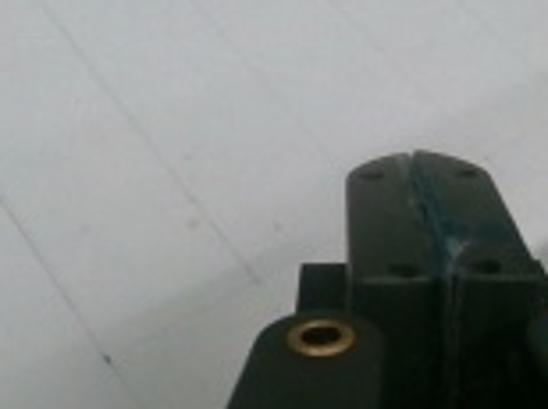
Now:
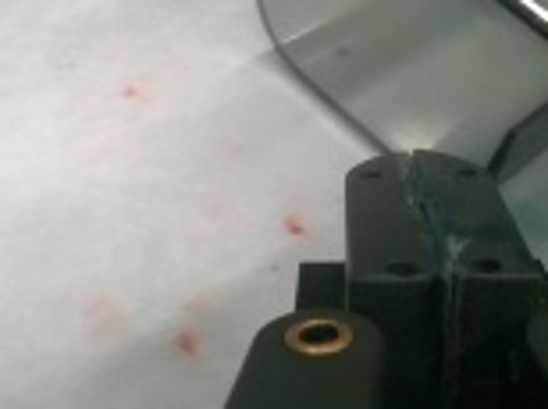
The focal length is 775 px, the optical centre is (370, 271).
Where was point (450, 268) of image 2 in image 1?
on the gripper
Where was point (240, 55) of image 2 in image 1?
out of view
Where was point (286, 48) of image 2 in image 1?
out of view
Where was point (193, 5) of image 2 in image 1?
out of view
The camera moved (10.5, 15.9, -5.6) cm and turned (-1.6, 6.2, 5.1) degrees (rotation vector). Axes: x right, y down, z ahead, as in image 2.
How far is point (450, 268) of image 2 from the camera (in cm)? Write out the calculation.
Same point in image 1: it moves with the camera, so can't triangulate
Estimated depth ≈ 8.2 cm
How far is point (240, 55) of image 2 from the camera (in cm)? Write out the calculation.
Same point in image 1: out of view, so can't triangulate
Estimated depth ≈ 15.6 cm
